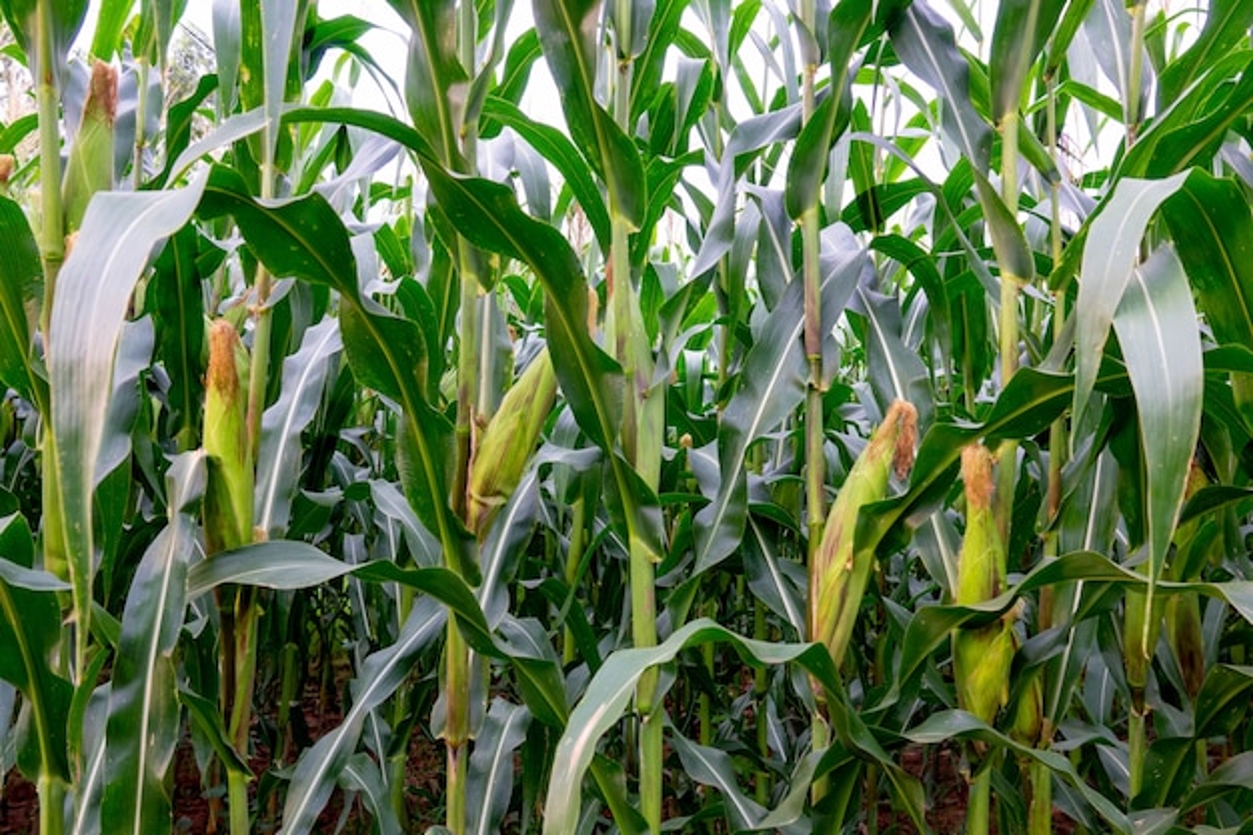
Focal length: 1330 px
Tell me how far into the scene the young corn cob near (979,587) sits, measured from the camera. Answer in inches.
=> Close to 52.2 in.
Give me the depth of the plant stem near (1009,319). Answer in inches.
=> Its depth is about 54.7 in.
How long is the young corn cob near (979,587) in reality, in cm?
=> I'd put the young corn cob near (979,587) at 28.1 cm.
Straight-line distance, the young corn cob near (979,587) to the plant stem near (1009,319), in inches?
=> Around 11.2 in.
